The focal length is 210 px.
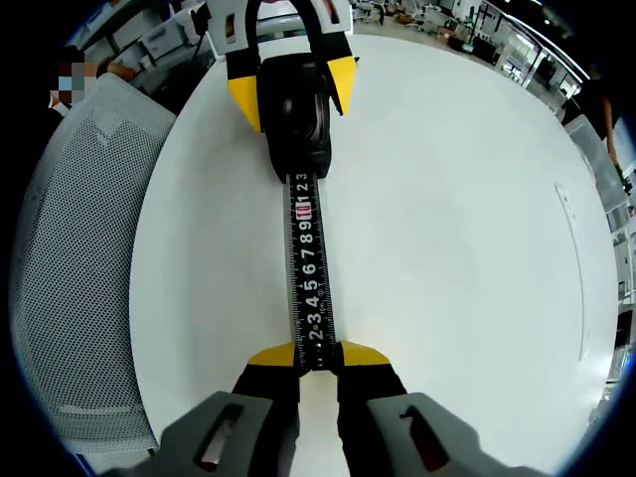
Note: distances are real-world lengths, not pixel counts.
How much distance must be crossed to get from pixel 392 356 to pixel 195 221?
185mm

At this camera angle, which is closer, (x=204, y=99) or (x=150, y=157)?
(x=150, y=157)

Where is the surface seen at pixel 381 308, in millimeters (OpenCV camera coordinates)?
(41, 42, 132)

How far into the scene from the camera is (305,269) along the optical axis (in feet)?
0.394

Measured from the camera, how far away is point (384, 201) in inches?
6.08

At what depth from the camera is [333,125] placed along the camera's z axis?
0.592 ft

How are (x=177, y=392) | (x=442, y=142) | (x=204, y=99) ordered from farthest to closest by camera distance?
(x=204, y=99) → (x=442, y=142) → (x=177, y=392)

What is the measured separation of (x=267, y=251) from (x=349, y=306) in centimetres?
6.8

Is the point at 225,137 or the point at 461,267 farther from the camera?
the point at 225,137

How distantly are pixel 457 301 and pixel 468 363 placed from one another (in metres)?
0.053

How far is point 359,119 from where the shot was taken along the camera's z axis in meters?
0.183

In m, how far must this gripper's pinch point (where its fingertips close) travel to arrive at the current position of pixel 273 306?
0.042

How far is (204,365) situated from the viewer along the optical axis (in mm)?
122

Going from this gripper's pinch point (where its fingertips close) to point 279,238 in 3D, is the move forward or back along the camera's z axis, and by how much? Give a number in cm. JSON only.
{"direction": "forward", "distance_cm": 2.3}

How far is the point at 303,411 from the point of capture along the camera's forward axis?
0.368ft

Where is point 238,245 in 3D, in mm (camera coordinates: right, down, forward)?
(-61, 0, 148)

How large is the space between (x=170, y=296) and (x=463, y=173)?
0.947ft

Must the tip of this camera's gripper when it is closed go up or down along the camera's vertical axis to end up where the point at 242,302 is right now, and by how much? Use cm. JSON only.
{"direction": "up", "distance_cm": 2.2}

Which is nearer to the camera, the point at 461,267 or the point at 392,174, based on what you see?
the point at 461,267

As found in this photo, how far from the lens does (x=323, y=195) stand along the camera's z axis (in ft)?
0.517

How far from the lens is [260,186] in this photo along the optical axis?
0.532 ft

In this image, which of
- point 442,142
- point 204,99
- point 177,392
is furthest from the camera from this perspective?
point 204,99

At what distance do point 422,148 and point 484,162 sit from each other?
0.084 m

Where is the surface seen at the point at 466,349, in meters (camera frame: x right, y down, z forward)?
(0.112, 0.079, 0.118)

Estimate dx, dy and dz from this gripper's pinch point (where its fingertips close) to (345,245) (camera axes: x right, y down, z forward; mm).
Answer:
(13, -62, 20)

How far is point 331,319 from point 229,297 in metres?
0.076

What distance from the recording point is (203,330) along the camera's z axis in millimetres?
130
